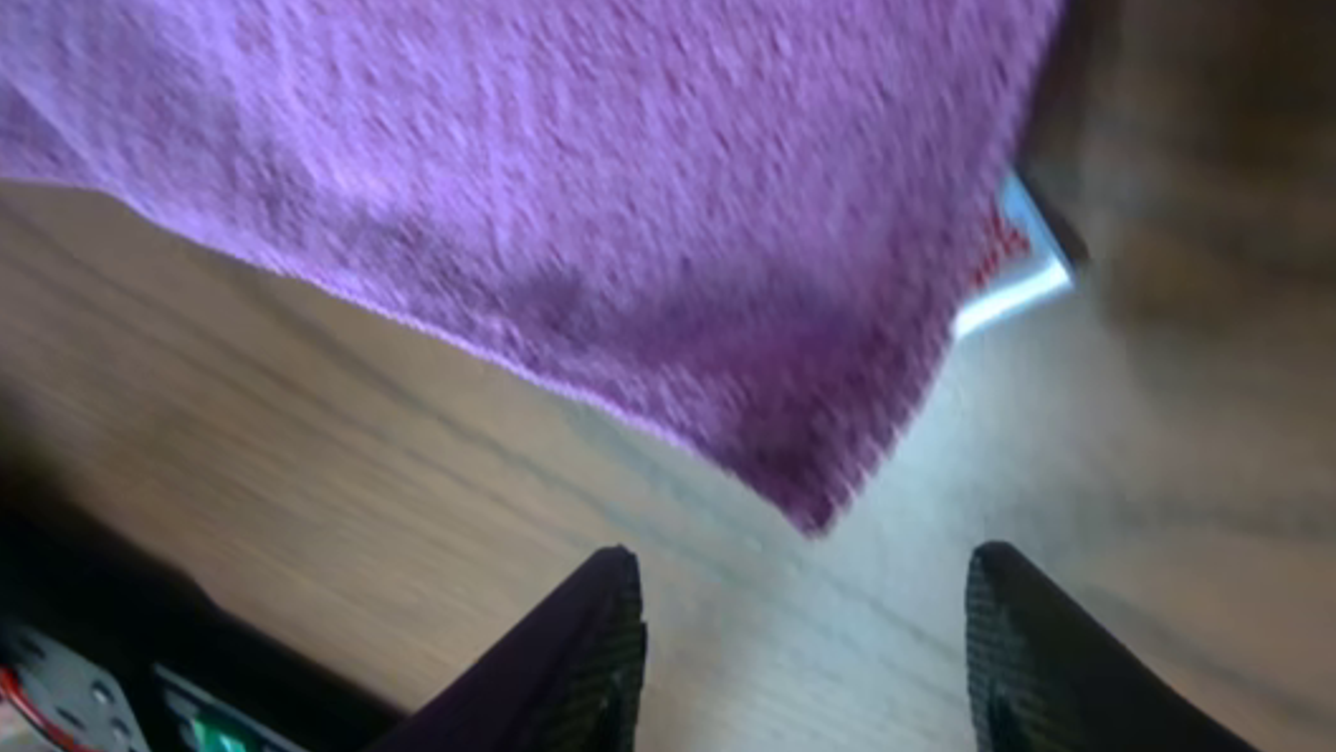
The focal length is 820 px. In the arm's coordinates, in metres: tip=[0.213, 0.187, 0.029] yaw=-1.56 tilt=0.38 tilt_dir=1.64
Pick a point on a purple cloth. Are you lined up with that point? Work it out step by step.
Purple cloth: pixel (580, 97)
Where the gripper would land: (863, 473)
Offset right in the picture ≈ -0.050 m
Offset up in the picture ≈ 0.047 m
Picture right, in the arm's axes = (cos(yaw), sin(yaw)) = (cos(-1.56), sin(-1.56)) = (0.011, -1.000)
Picture up, in the arm's axes = (-sin(yaw), cos(yaw)) = (1.000, 0.011)
Move = offset right × picture right + offset up × picture up = -0.050 × (0.011, -1.000) + 0.047 × (1.000, 0.011) = (0.046, 0.051) m
Goal = tip + move = (0.213, 0.187) + (0.046, 0.051) = (0.259, 0.238) m
Distance to move = √(0.046² + 0.051²) = 0.069 m
Lined up (within 0.02 m)? 0.069 ≥ 0.02, so no
